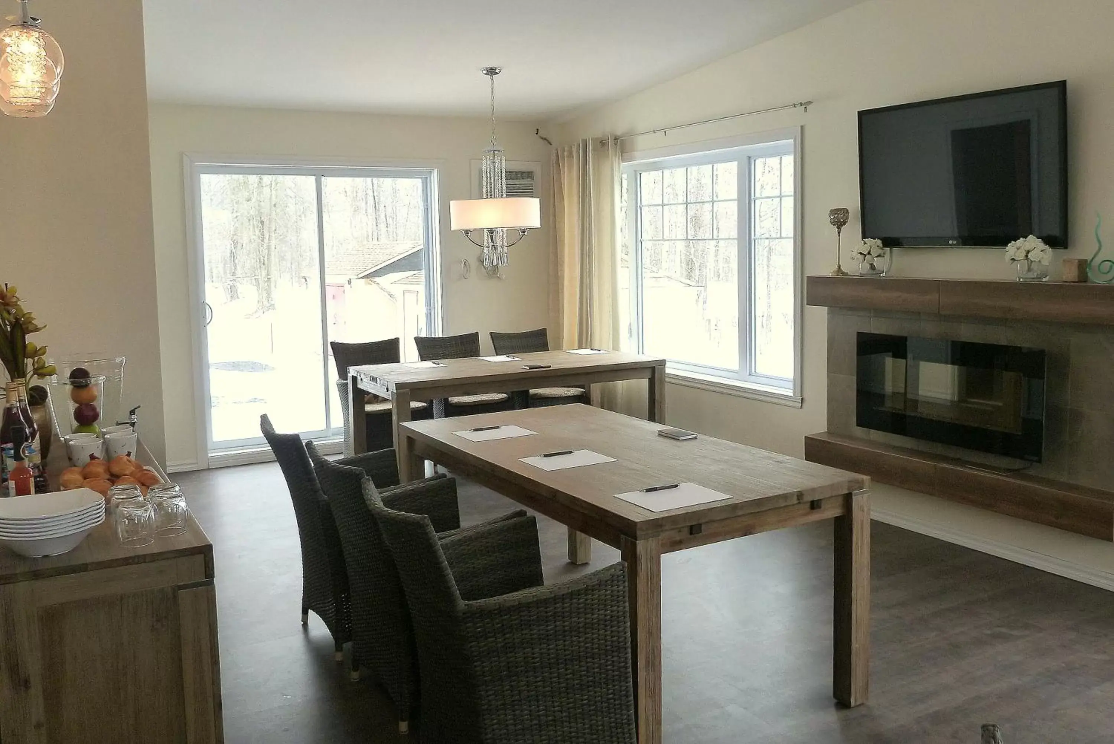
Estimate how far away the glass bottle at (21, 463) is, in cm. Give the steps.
Edges: (19, 424), (22, 495)
Actual span ≈ 18.6 cm
Apparent span = √((22 - 19)² + (495 - 424)²) = 71 px
Focal length ≈ 970 px
Depth = focal length × actual span / apparent span = 970 × 18.6 / 71 = 254.1 cm
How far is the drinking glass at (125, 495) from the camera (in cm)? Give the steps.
Edges: (107, 501), (139, 487)
Actual span ≈ 8.8 cm
Apparent span = √((139 - 107)² + (501 - 487)²) = 35 px
Depth = focal length × actual span / apparent span = 970 × 8.8 / 35 = 243.9 cm
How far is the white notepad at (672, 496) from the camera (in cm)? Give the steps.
Edges: (615, 495), (730, 498)
Actual span ≈ 33.3 cm
Apparent span = √((730 - 615)² + (498 - 495)²) = 115 px
Depth = focal length × actual span / apparent span = 970 × 33.3 / 115 = 280.9 cm
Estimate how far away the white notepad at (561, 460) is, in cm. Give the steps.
Edges: (520, 460), (615, 460)
Actual span ≈ 32.3 cm
Apparent span = 615 - 520 = 95 px
Depth = focal length × actual span / apparent span = 970 × 32.3 / 95 = 329.8 cm
